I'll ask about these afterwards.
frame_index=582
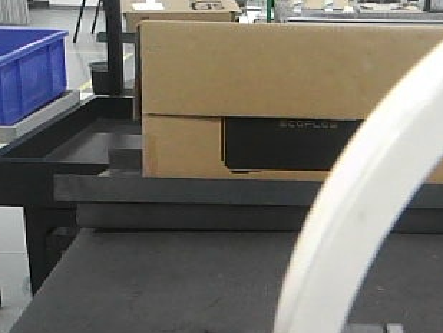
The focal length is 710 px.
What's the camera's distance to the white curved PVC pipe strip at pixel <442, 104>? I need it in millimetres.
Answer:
84 mm
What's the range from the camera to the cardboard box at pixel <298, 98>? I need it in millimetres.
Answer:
962 mm
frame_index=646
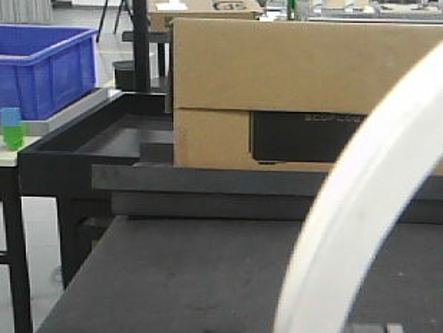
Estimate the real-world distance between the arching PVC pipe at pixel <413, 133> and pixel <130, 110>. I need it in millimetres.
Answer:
1873 mm
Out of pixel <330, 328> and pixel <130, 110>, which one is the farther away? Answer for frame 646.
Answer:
Pixel <130, 110>
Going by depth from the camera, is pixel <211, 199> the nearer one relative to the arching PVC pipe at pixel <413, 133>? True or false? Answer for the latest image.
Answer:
False
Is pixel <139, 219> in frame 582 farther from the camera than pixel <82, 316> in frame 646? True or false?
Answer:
True
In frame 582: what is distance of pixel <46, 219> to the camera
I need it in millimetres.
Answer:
1487 mm
